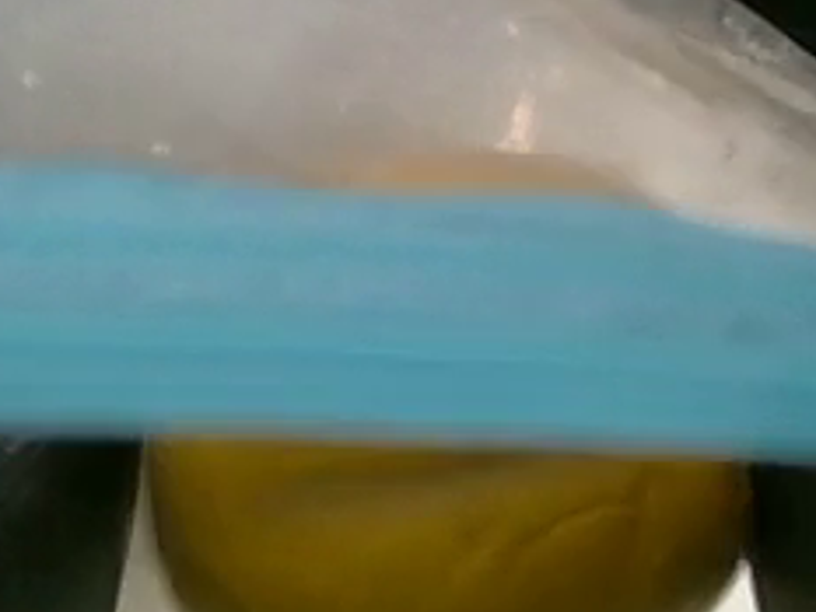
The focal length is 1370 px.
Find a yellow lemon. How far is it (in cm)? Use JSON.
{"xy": [432, 599], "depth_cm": 11.2}
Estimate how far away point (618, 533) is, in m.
0.117
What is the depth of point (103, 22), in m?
0.149
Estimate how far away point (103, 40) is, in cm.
15.0
